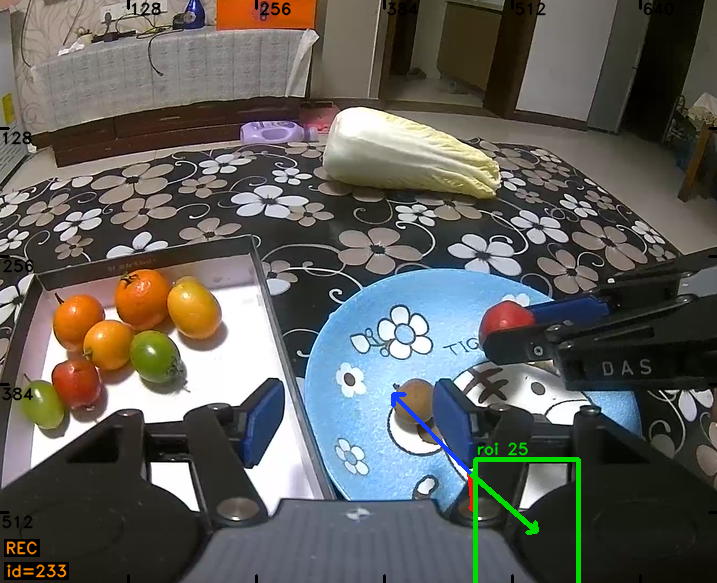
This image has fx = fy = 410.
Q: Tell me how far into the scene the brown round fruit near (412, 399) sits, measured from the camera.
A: 21.6 cm or so.
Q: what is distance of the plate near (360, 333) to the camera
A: The camera is 25.7 cm from the plate near (360, 333).
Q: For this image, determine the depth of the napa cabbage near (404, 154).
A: Its depth is about 40.8 cm.
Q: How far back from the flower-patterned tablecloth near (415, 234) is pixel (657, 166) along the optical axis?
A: Just about 214.6 cm.
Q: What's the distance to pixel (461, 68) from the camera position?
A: The camera is 294.6 cm from pixel (461, 68).
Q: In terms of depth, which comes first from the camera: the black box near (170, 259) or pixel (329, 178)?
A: The black box near (170, 259) is nearer the lens.
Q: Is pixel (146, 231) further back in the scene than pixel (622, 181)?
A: no
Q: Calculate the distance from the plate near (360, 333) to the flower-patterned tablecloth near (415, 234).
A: About 16.4 cm.
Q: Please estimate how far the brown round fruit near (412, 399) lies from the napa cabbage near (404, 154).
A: The distance is about 27.9 cm.
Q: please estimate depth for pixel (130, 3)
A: It's 135.3 cm away.
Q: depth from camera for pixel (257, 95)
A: The depth is 155.6 cm.
